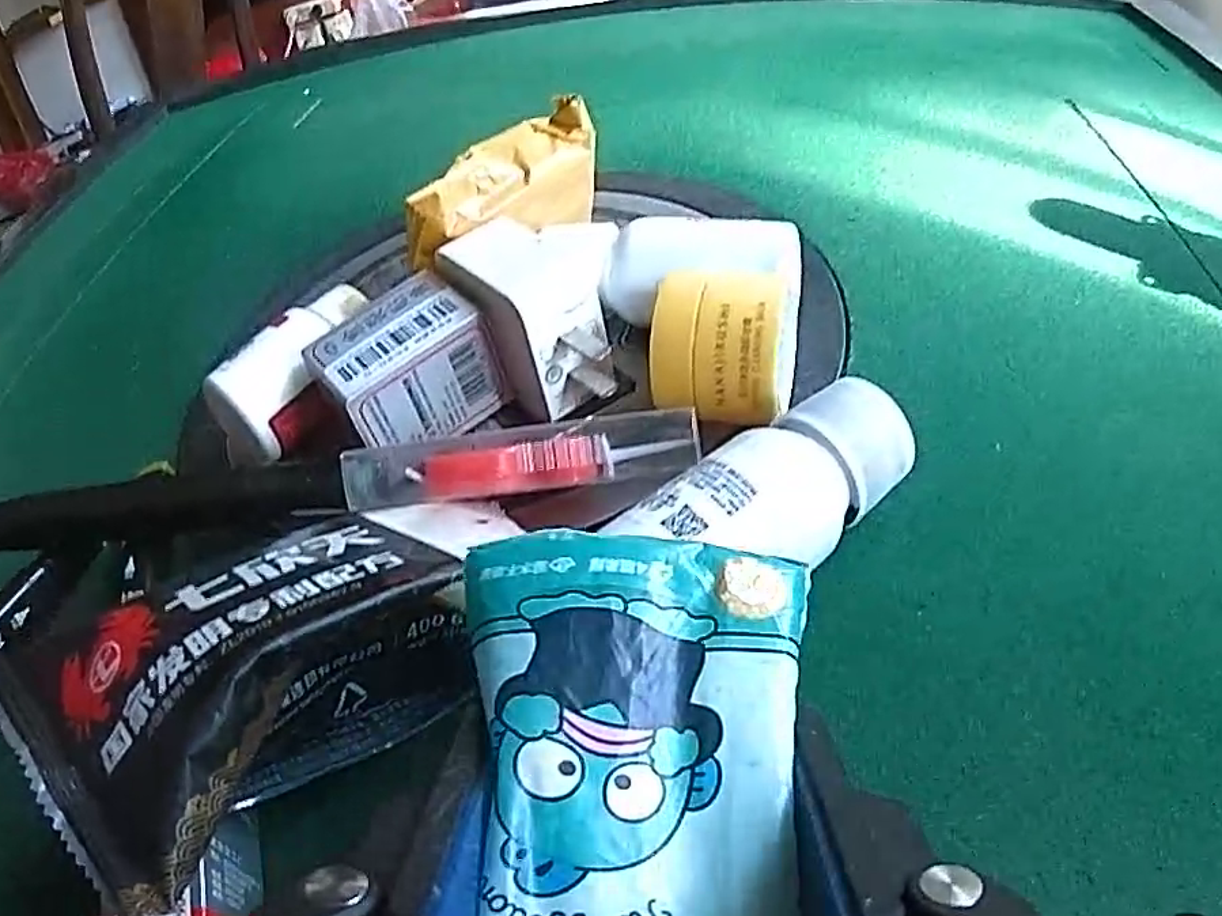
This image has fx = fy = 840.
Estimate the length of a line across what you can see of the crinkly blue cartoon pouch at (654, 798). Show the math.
Real size ~ 3.6 cm
Endpoints: (492, 800), (791, 798)
Size in pixels = sqrt((791 - 492)**2 + (800 - 798)**2) = 299 px
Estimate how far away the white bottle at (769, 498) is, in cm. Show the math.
Real size ~ 3.3 cm
Endpoints: (729, 440), (816, 566)
Size in pixels = sqrt((816 - 729)**2 + (566 - 440)**2) = 153 px
Depth = focal length * real size / size in pixels = 840 * 3.3 / 153 = 18.1 cm
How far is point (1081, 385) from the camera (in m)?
0.22
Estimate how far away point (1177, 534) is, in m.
0.18
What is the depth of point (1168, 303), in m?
0.24
